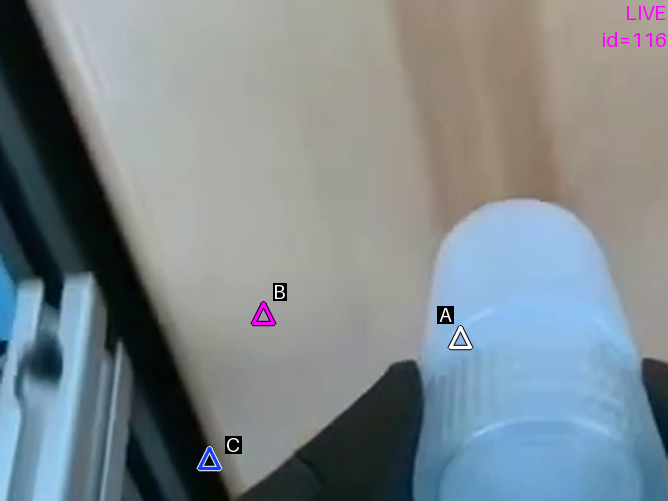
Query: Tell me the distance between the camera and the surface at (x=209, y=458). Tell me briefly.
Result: Estimated at 0.186 m.
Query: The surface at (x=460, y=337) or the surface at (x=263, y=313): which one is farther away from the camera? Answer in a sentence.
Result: I'd go with the surface at (x=263, y=313).
